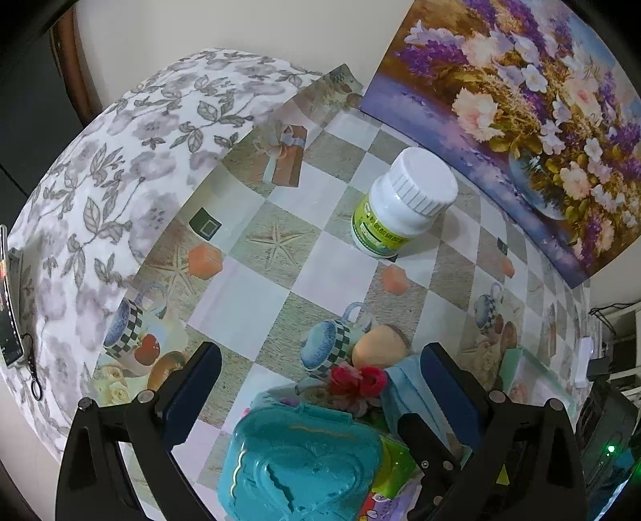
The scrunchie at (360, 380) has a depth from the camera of 17 cm.
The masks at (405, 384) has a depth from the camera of 16 cm.
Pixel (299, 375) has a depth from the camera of 19 cm.
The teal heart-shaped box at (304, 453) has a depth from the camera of 10 cm.
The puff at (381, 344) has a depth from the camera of 19 cm.
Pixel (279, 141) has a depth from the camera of 24 cm.
